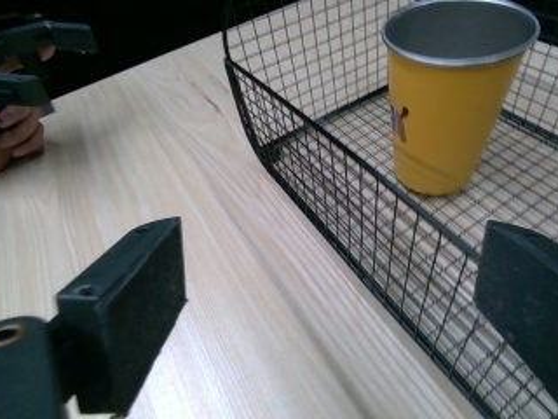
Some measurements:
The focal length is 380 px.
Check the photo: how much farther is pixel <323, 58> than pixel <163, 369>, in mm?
220 mm
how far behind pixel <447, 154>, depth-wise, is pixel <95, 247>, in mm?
78 mm
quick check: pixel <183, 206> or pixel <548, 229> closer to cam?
Pixel <548, 229>
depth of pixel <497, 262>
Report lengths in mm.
82 mm
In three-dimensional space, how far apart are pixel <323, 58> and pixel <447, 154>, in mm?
267 mm
